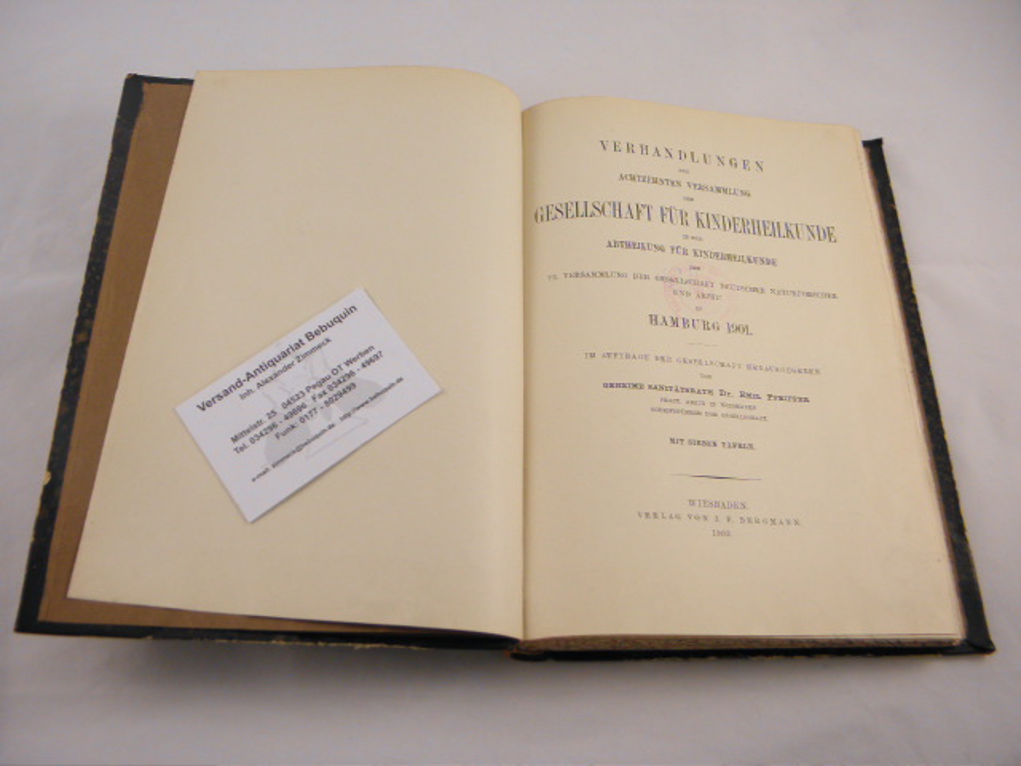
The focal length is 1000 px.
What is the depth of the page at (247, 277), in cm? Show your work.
Opposite edges: (294, 72), (294, 619)
True size ≈ 21.8 cm
Apparent size = 619 - 72 = 547 px
Depth = focal length * true size / apparent size = 1000 * 21.8 / 547 = 39.9 cm
